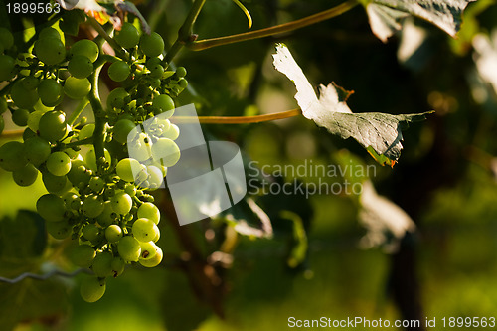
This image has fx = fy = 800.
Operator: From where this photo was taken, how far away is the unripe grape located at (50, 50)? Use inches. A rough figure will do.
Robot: 12 inches.
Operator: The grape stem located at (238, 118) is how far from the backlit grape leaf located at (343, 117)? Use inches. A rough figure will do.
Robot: 2 inches.
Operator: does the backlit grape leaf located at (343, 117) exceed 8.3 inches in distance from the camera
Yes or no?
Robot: Yes.
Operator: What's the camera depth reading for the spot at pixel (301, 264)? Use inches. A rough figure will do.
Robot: 21 inches.
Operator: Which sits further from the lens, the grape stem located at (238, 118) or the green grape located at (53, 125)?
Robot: The grape stem.
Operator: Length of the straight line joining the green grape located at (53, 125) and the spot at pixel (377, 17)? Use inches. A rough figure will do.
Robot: 7 inches.
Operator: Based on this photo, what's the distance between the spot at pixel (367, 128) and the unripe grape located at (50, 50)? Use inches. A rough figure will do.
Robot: 5 inches.
